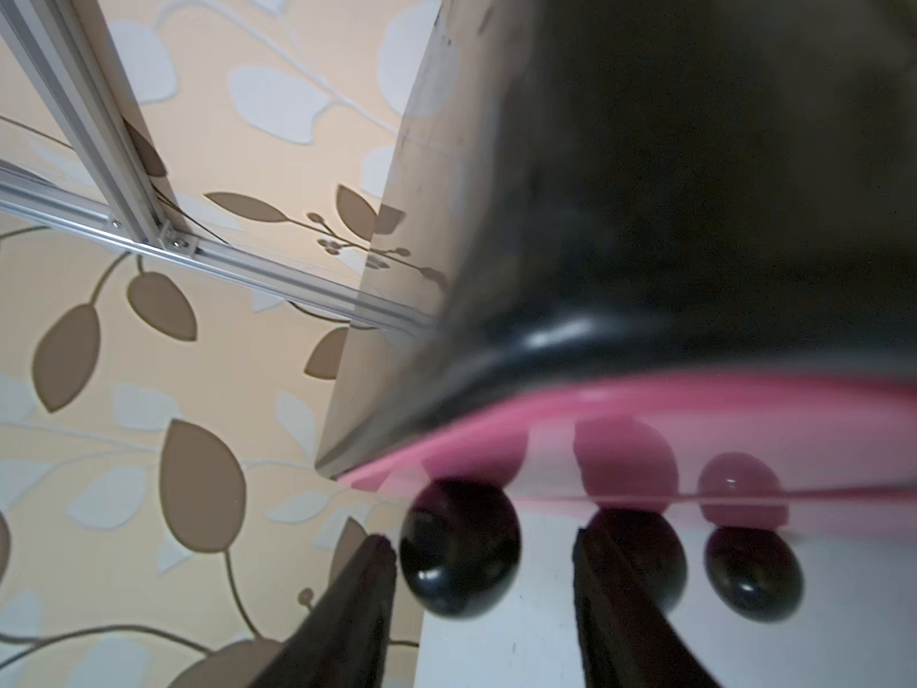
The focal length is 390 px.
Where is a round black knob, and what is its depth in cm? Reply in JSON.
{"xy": [462, 534], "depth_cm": 8.7}
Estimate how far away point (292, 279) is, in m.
0.53
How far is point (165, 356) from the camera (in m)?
0.46
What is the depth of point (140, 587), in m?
0.41
